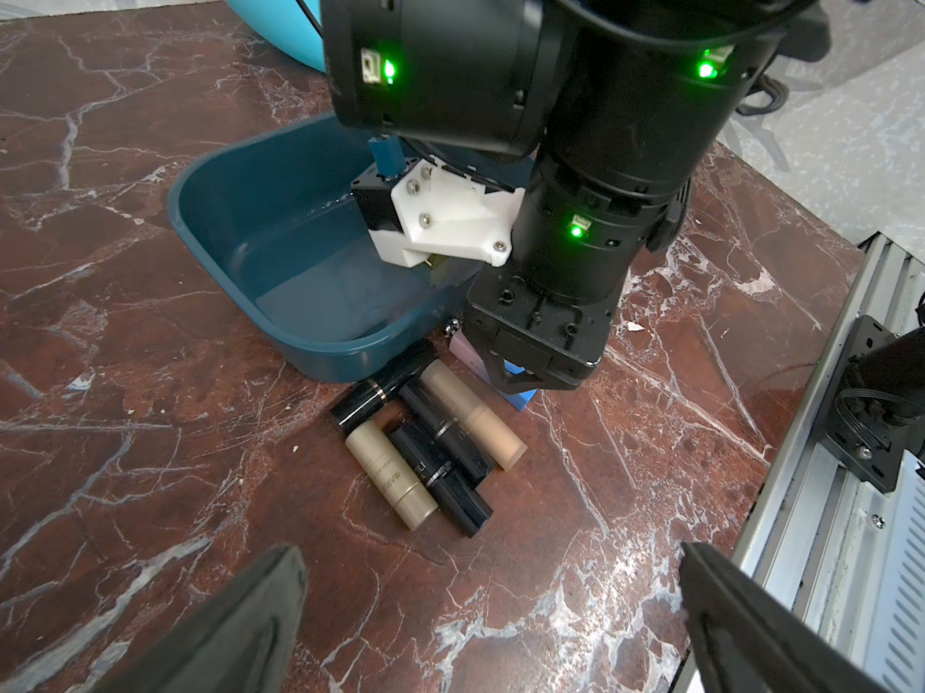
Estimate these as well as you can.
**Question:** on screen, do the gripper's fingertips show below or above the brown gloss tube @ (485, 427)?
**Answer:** below

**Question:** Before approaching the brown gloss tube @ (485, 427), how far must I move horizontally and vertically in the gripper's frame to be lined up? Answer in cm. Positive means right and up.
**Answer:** [-0.2, -7.3]

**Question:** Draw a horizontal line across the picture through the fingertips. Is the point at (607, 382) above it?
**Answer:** yes

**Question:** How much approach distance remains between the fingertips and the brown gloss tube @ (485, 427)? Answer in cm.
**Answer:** 14.2

